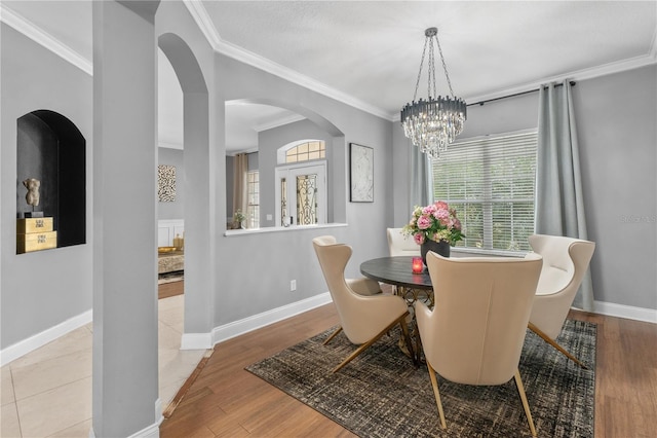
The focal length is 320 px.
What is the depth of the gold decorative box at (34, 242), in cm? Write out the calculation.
Edge pixels: (16, 244), (57, 240)
True span ~ 35.8 cm
Span in pixels = sqrt((57 - 16)**2 + (244 - 240)**2) = 41 px
Depth = focal length * true span / span in pixels = 320 * 35.8 / 41 = 279.4 cm
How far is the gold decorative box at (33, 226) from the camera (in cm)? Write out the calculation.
Edge pixels: (16, 226), (53, 224)
True span ~ 32.3 cm
Span in pixels = sqrt((53 - 16)**2 + (226 - 224)**2) = 37 px
Depth = focal length * true span / span in pixels = 320 * 32.3 / 37 = 279.4 cm
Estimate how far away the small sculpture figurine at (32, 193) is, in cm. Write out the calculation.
Edge pixels: (29, 178), (34, 209)
True span ~ 28.4 cm
Span in pixels = sqrt((34 - 29)**2 + (209 - 178)**2) = 31 px
Depth = focal length * true span / span in pixels = 320 * 28.4 / 31 = 293.2 cm
